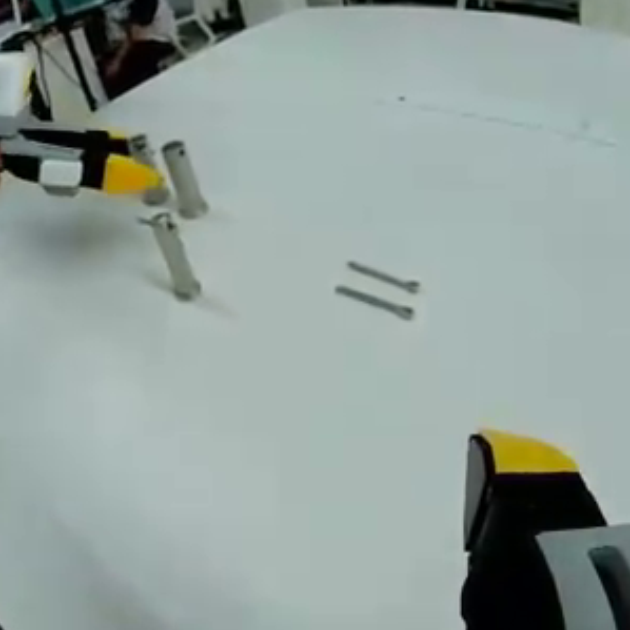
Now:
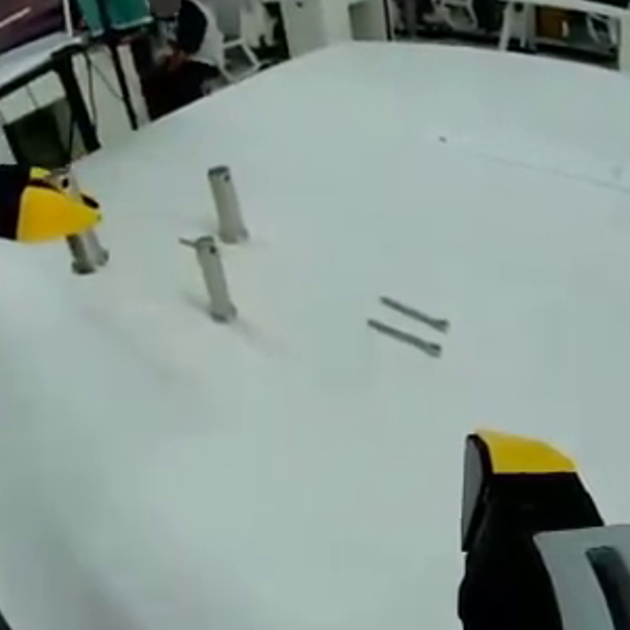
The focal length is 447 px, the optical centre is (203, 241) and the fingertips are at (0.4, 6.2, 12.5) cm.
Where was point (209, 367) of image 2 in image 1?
[176, 347]
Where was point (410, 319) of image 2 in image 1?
[379, 283]
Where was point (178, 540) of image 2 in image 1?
[160, 529]
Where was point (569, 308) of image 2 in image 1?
[544, 264]
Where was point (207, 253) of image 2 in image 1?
[165, 231]
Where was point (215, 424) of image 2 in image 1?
[186, 405]
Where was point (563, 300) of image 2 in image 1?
[537, 256]
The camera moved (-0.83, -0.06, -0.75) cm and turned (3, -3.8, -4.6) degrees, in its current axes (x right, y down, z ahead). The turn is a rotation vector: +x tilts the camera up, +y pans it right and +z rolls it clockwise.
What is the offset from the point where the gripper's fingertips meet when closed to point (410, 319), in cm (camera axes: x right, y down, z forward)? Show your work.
Same point in image 1: (379, 283)
Lens distortion: too large to triangulate
Estimated depth ≈ 26.4 cm
Right of the camera ≈ 13.4 cm
Down from the camera ≈ 5.1 cm
From the fingertips = (right, down, depth) - fingertips = (13.4, 5.1, 26.4) - (0.4, 6.2, 12.5) = (13.0, -1.1, 13.9) cm
Between the fingers? no
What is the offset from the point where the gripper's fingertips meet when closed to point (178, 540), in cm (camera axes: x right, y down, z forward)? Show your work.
Same point in image 1: (160, 529)
Lens distortion: too large to triangulate
Estimated depth ≈ 18.1 cm
Right of the camera ≈ -1.2 cm
Down from the camera ≈ 14.5 cm
From the fingertips = (right, down, depth) - fingertips = (-1.2, 14.5, 18.1) - (0.4, 6.2, 12.5) = (-1.6, 8.3, 5.6) cm
Between the fingers? no
